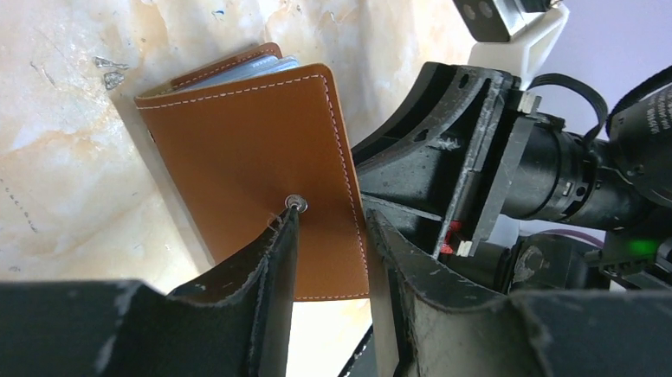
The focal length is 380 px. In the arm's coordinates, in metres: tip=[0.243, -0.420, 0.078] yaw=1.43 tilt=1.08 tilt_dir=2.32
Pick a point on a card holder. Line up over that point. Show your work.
Card holder: at (249, 135)
Spot straight below the gripper: (330, 217)
Gap right in the picture ≈ -0.026 m
Gap up in the picture ≈ 0.034 m
Picture right, in the arm's axes = (cos(yaw), sin(yaw)) = (cos(1.43), sin(1.43)) = (0.140, 0.990)
Picture up, in the arm's axes = (-sin(yaw), cos(yaw)) = (-0.990, 0.140)
Move = gap right · picture right + gap up · picture up = -0.026 · (0.140, 0.990) + 0.034 · (-0.990, 0.140) = (-0.037, -0.021) m
Target = tip + move = (0.243, -0.420) + (-0.037, -0.021) = (0.206, -0.441) m
Length of the move = √((-0.037)² + (-0.021)²) = 0.043 m
Already lined up (within 0.02 m)? 0.043 ≥ 0.02, so no
